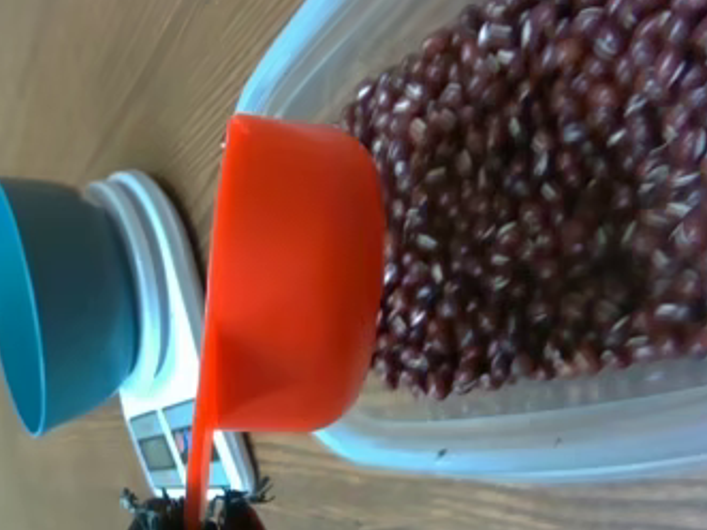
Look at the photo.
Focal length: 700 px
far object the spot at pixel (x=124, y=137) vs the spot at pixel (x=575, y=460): spot at pixel (x=124, y=137)
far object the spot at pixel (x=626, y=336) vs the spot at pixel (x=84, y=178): spot at pixel (x=84, y=178)
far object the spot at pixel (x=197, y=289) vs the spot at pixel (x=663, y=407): spot at pixel (x=197, y=289)
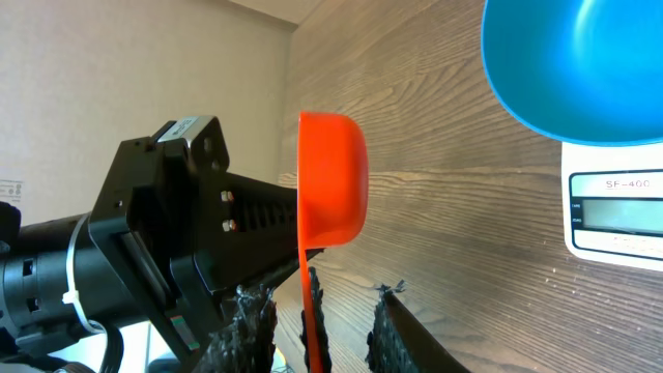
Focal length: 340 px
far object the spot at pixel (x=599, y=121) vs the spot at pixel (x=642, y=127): spot at pixel (x=599, y=121)
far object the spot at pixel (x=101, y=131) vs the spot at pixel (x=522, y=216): spot at pixel (x=101, y=131)
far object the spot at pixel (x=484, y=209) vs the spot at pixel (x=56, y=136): spot at pixel (x=56, y=136)
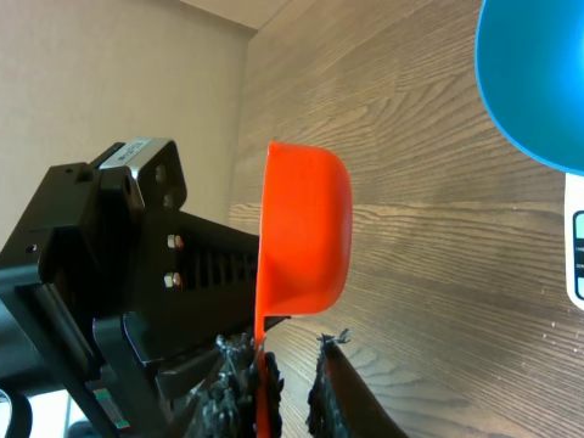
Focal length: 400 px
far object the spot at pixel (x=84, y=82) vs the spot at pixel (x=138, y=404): spot at pixel (x=84, y=82)
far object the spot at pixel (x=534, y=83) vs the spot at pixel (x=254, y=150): spot at pixel (x=254, y=150)
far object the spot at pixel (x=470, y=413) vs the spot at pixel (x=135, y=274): spot at pixel (x=470, y=413)
